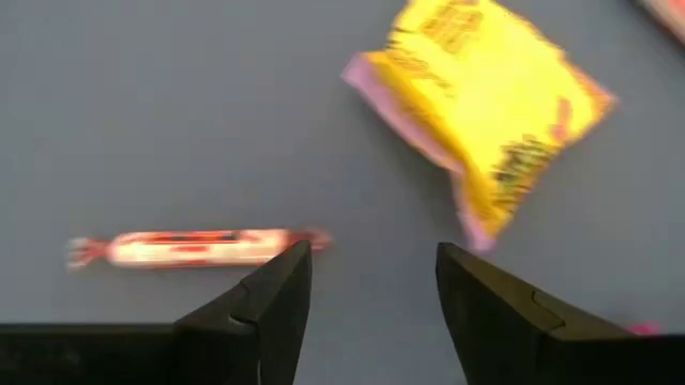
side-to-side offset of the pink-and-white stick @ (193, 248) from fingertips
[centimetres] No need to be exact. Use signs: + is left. 6
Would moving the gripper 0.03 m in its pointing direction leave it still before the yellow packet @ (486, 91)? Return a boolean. False
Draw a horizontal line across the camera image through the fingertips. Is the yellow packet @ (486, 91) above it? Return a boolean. True
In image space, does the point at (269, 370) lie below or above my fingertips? Below
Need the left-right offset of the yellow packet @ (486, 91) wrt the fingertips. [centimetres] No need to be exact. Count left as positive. -3
